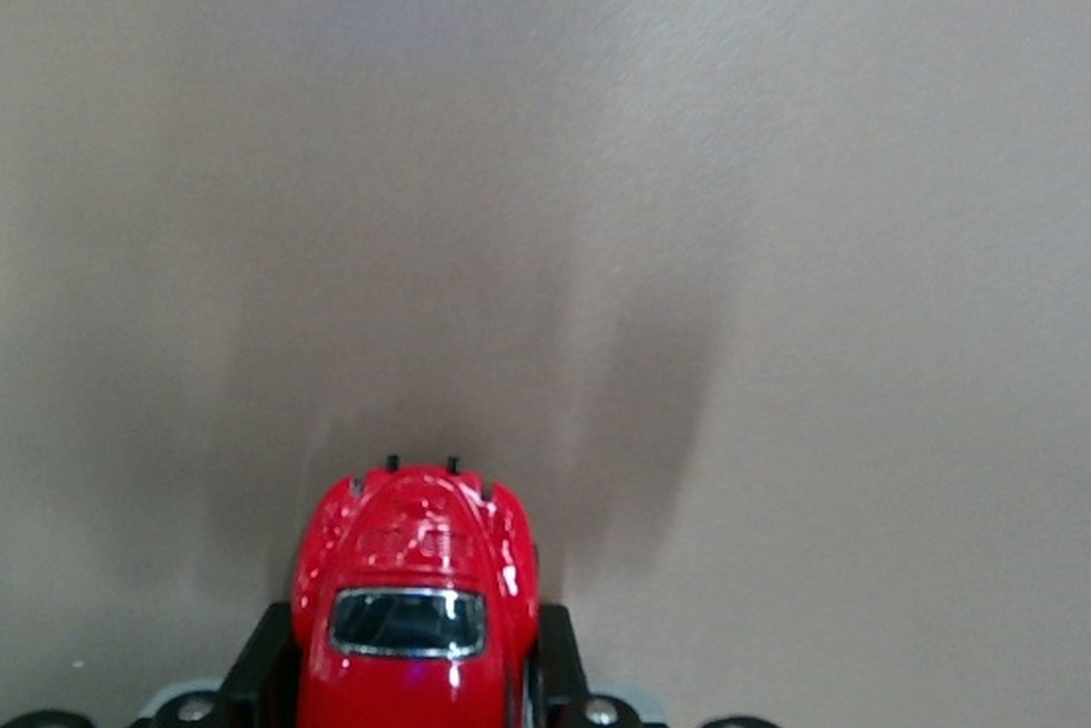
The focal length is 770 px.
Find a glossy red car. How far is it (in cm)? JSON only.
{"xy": [417, 569], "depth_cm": 13.1}
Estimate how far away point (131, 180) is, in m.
0.147
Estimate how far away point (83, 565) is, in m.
0.157
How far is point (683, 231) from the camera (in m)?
0.149
